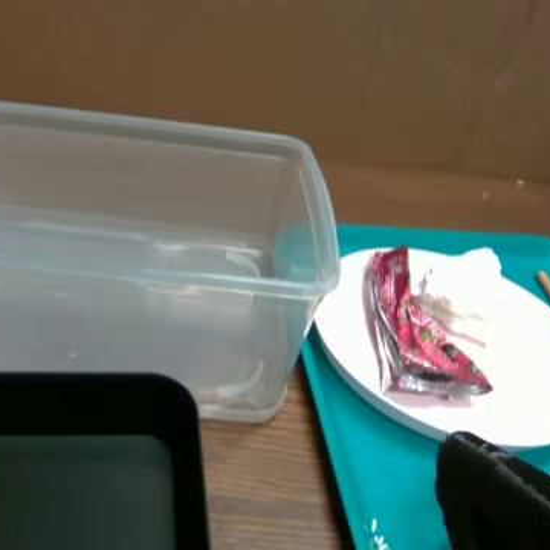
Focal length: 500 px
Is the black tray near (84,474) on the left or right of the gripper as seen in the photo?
Left.
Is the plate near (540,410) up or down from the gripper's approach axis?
Down.
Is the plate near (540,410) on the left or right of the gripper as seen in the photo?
Right.
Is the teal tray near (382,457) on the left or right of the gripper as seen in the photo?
Right.
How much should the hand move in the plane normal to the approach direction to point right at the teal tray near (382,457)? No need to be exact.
10cm right, then 14cm down.
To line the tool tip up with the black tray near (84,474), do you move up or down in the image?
Down.
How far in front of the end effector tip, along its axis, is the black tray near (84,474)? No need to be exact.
11cm.
